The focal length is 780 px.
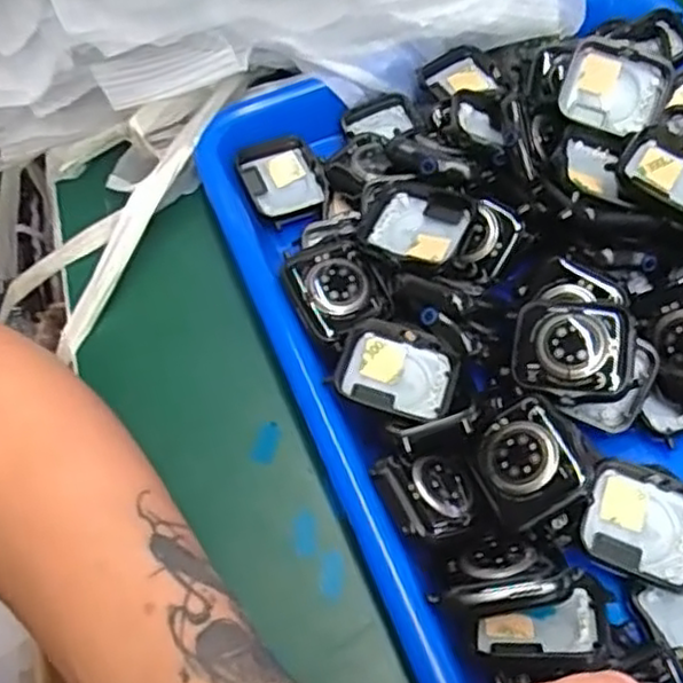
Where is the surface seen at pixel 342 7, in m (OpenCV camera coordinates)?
(0.000, -0.155, 0.361)

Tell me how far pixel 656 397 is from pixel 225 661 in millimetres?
189

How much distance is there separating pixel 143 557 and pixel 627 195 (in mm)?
218

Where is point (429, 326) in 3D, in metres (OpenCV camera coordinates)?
(0.033, -0.006, 0.294)

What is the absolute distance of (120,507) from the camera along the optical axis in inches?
9.13

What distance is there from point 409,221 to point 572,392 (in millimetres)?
98

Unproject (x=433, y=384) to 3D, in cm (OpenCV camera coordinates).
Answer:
(3.4, 1.6, 28.8)

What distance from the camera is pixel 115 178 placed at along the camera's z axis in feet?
1.240

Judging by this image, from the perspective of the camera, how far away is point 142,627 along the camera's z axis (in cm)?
20.0

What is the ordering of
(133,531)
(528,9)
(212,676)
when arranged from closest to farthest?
(212,676), (133,531), (528,9)

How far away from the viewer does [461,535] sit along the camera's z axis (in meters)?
0.265

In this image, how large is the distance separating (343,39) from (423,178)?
101 millimetres

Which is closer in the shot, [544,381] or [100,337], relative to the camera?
[544,381]

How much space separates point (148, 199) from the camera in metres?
0.356

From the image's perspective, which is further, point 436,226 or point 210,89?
point 210,89

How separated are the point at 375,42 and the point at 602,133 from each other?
123 millimetres

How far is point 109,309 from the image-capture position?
0.350 meters

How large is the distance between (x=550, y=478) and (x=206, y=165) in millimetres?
214

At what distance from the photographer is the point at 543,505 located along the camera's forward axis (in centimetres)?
26.1

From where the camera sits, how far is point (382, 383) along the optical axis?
29.0 cm

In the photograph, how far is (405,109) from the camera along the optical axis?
38.2cm

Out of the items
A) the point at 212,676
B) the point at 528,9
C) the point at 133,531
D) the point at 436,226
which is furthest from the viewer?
the point at 528,9

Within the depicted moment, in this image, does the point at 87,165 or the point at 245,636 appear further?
the point at 87,165
